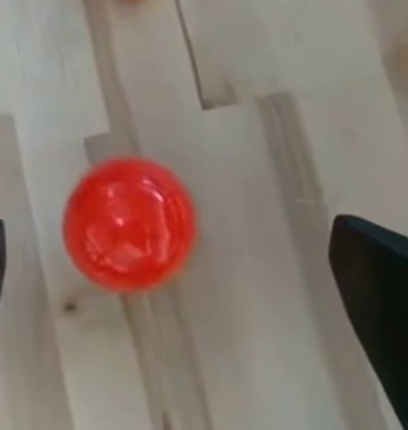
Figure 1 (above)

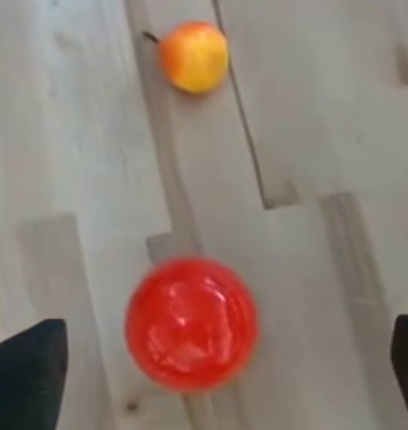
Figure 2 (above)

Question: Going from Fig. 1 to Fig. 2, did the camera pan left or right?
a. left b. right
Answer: a.

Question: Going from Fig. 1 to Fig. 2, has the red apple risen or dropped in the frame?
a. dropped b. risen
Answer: a.

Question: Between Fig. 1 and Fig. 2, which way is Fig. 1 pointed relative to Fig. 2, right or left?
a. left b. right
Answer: b.

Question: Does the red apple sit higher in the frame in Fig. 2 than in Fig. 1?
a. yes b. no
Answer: b.

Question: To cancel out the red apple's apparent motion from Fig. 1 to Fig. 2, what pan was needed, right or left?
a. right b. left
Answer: a.

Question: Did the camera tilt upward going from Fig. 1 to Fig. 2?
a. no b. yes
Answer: b.

